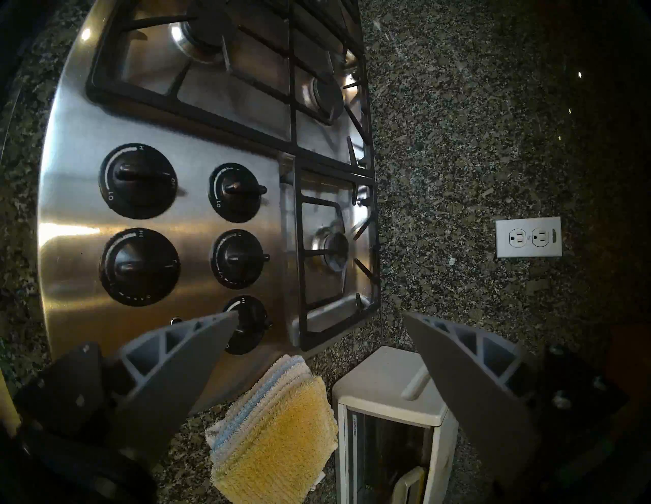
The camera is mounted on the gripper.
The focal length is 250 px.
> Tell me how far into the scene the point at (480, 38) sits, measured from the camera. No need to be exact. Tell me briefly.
Roughly 0.41 metres from the viewpoint.
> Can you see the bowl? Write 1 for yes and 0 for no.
0
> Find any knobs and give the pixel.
(139, 182)
